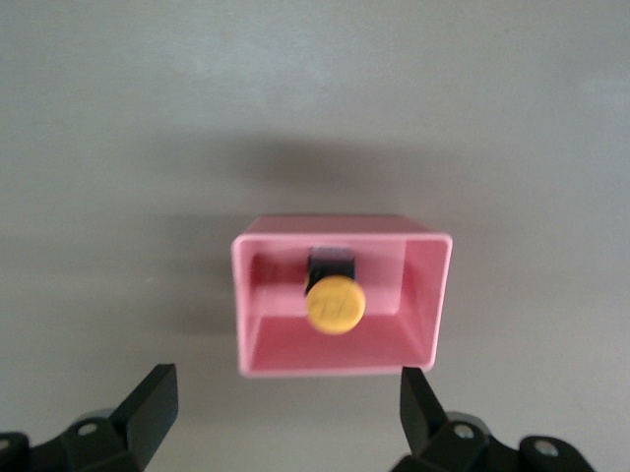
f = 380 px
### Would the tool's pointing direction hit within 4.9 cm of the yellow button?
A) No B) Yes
B

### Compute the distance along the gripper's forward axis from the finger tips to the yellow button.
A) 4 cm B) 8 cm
B

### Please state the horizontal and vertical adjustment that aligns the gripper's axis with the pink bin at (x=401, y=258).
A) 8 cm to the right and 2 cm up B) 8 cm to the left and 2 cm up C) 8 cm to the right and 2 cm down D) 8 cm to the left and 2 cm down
A

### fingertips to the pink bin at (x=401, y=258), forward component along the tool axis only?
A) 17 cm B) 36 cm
A

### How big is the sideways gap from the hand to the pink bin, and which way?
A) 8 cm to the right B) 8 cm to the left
A

